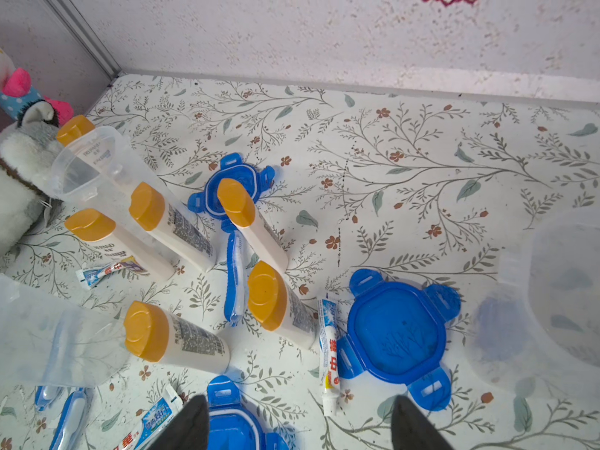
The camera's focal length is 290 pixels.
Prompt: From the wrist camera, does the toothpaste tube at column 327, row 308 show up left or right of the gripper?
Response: Right

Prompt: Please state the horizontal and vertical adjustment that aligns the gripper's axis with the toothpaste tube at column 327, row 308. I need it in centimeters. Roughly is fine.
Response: 2 cm right; 8 cm down

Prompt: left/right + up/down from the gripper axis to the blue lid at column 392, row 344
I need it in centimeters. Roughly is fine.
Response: 8 cm right; 10 cm down

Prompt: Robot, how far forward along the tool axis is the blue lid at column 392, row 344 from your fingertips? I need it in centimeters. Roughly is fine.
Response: 14 cm

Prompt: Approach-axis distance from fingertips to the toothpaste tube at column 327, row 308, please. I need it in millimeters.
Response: 164 mm

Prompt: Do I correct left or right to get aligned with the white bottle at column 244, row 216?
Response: Left

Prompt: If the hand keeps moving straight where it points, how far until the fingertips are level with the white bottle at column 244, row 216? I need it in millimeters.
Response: 156 mm

